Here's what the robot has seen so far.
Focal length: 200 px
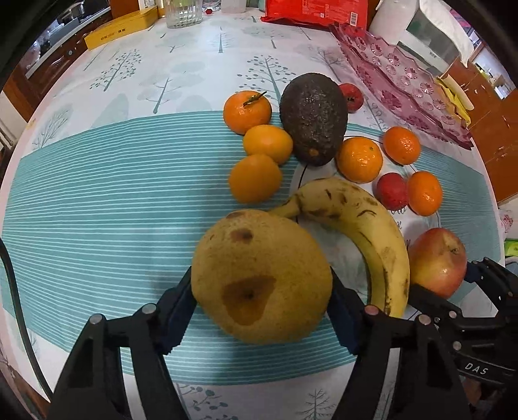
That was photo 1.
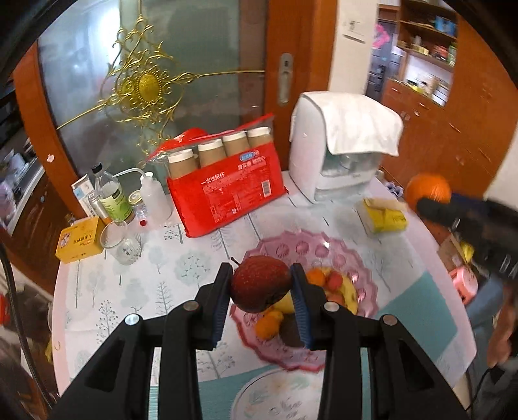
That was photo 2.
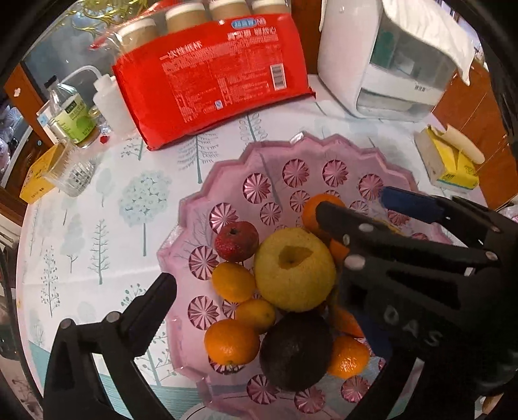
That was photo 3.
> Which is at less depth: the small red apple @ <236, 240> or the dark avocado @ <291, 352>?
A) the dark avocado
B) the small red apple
A
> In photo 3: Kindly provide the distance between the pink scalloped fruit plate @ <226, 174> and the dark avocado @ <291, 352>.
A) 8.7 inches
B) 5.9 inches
B
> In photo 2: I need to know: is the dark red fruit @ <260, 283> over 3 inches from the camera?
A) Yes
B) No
A
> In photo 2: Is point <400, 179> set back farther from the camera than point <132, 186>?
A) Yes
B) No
A
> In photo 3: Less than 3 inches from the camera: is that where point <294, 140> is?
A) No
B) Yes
A
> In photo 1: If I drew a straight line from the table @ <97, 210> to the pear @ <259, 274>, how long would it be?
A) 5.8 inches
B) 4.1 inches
A
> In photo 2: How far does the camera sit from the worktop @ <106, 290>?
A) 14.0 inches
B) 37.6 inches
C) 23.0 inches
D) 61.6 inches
A
